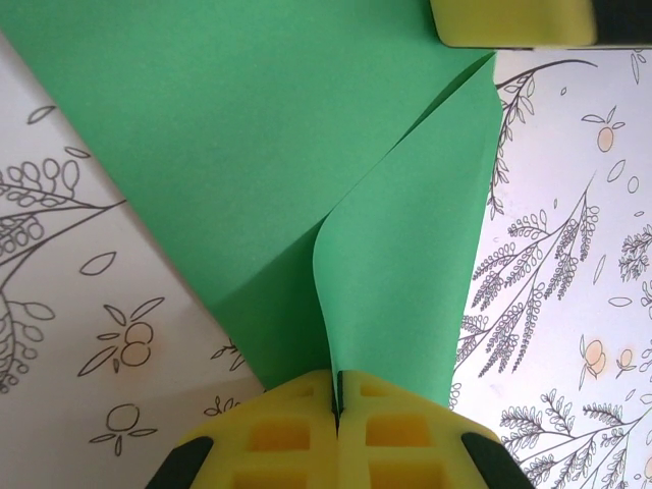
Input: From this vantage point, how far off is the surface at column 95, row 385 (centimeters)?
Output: 7.5 centimeters.
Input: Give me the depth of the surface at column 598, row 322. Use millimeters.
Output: 138 millimeters.
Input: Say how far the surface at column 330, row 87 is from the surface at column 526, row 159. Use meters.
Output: 0.066 meters.
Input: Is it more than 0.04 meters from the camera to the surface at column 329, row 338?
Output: Yes.
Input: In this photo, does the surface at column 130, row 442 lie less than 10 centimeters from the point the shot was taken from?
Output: Yes.
